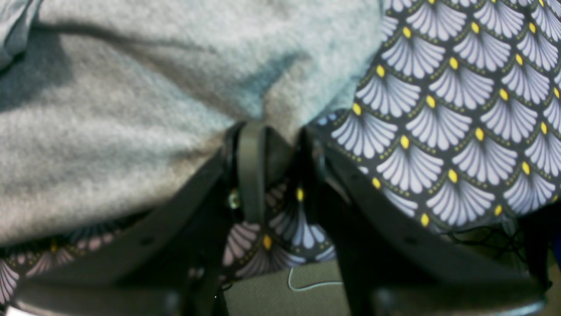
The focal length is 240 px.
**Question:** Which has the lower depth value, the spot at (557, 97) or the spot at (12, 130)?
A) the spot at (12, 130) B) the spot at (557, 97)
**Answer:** A)

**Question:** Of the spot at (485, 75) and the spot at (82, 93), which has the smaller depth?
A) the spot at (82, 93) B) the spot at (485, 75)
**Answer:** A)

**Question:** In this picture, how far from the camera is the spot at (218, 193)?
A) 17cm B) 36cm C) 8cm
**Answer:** C)

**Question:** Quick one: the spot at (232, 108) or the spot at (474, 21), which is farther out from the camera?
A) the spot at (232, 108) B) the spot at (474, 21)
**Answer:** B)

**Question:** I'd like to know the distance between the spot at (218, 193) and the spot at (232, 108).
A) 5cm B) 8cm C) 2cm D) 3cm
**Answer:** A)

